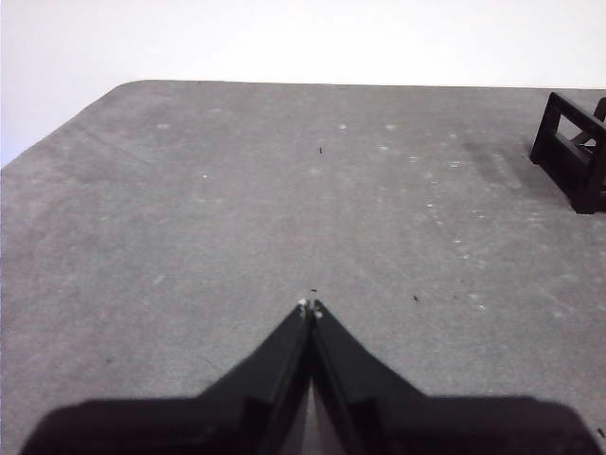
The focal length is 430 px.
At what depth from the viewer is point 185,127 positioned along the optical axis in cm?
57.6

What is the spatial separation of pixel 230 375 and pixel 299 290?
228 millimetres

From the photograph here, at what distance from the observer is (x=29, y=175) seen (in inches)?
17.95

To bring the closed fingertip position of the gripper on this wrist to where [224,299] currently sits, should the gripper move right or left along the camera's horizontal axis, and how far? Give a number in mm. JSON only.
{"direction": "left", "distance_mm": 61}

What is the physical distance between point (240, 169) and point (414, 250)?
21.9 cm

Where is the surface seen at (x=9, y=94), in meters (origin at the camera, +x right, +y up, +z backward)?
(-0.532, 0.237, -0.763)

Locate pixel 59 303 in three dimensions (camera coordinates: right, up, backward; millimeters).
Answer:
(-174, -53, -301)

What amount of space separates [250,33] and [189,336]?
0.579m

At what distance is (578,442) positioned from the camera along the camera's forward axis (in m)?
0.052

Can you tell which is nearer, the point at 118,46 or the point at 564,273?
the point at 564,273

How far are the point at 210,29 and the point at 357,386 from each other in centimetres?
73.6

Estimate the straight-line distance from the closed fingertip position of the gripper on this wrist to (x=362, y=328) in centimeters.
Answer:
16.0

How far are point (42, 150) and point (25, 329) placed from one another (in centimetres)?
30.6

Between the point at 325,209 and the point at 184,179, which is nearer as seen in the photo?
the point at 325,209

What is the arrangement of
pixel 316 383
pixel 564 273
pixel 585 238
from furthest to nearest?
pixel 585 238 > pixel 564 273 > pixel 316 383

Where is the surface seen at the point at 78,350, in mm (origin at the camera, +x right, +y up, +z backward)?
(-144, -76, -268)

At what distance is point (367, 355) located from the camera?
0.313ft

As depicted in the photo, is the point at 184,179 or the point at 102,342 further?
the point at 184,179

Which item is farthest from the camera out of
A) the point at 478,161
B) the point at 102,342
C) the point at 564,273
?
the point at 478,161

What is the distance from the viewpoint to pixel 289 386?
9.0 centimetres

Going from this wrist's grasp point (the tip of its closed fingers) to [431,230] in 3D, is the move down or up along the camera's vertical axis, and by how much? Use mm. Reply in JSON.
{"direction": "up", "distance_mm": 24}

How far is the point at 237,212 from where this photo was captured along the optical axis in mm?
400

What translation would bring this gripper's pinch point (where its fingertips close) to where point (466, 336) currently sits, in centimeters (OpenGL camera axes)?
(10.1, -4.3, -14.8)

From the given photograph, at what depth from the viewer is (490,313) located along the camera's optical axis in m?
0.298

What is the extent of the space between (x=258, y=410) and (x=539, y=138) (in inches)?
20.33

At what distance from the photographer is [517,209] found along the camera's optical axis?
41.0cm

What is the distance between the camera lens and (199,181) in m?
0.451
